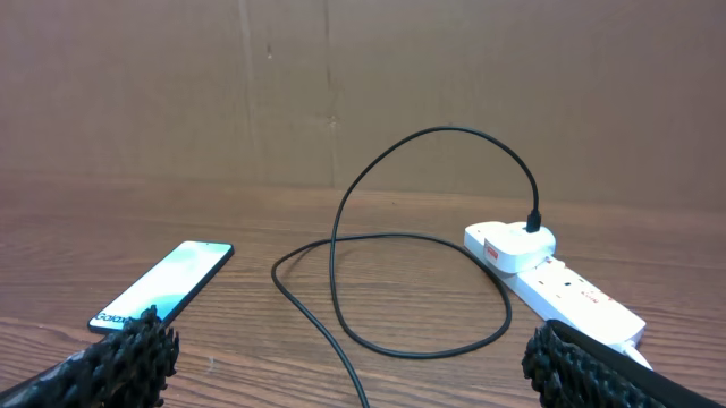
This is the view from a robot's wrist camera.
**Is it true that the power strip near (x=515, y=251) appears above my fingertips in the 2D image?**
Yes.

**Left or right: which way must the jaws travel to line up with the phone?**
left

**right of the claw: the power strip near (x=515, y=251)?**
Yes.

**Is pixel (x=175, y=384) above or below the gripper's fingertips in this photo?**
Below.

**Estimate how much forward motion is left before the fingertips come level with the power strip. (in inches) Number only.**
9.6

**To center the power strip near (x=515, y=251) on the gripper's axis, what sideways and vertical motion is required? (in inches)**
6.1 to the right; 5.0 down

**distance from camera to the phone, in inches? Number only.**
15.9

